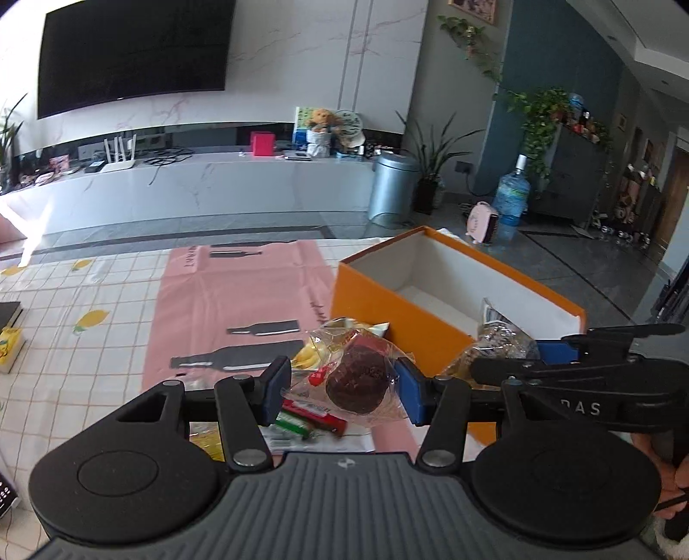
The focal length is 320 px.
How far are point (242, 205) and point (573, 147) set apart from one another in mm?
2836

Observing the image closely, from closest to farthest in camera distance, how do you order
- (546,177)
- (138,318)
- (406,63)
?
(138,318) → (406,63) → (546,177)

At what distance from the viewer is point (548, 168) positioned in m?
2.235

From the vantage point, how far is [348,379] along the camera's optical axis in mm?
134

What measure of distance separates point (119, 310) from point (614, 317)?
227.6cm

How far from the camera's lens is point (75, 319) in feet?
1.196

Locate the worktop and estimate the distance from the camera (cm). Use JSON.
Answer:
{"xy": [129, 345], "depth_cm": 35.7}

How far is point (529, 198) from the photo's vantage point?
7.869 feet

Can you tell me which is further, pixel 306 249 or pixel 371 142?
pixel 371 142

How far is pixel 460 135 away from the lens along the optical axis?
2.176m

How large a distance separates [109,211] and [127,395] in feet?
5.372

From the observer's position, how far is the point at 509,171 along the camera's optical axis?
8.147 feet

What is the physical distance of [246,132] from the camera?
1.749 m

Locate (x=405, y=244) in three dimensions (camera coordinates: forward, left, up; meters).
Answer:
(0.496, -0.094, 0.069)

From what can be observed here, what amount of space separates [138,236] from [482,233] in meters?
1.971

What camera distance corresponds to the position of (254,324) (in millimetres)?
435

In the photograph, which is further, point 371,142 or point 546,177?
point 546,177

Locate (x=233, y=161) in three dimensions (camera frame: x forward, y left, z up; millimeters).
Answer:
(1577, 609, 688)
